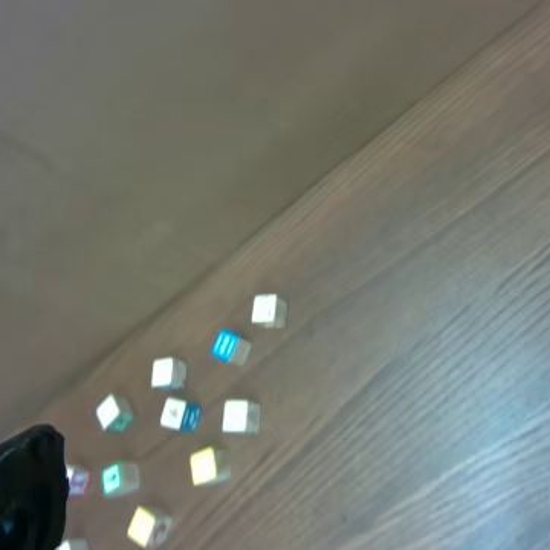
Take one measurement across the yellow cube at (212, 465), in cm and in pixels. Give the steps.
Physical size ≈ 4.1 cm
Edges: (191, 468), (228, 463)
Size in the image = √((228 - 191)² + (468 - 463)²) = 37 px
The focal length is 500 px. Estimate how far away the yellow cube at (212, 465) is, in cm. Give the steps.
Distance = focal length × physical size / size in the image = 500 × 4.1 / 37 = 55.4 cm
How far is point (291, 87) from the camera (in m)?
0.517
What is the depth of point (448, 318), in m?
0.515
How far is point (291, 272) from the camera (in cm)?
62.4
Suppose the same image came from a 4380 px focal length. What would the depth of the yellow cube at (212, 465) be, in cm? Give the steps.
Distance = focal length × physical size / size in the image = 4380 × 4.1 / 37 = 485.4 cm
